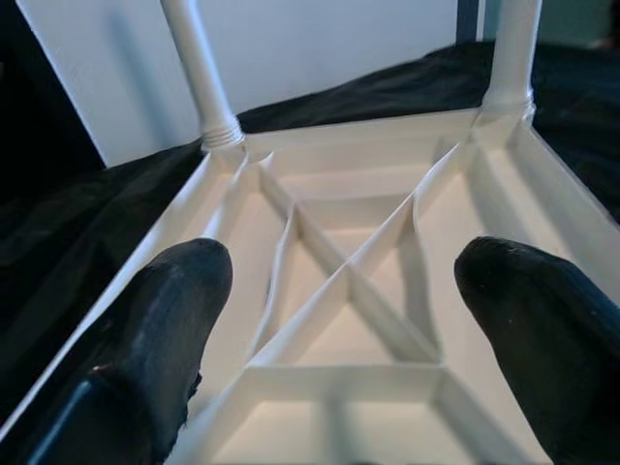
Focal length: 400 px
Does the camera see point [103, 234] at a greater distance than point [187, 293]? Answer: Yes.
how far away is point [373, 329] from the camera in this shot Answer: 8.7 inches.
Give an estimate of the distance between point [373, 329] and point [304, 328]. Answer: 1.5 inches.
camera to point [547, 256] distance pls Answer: 3.1 inches.
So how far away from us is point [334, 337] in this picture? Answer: 8.8 inches.
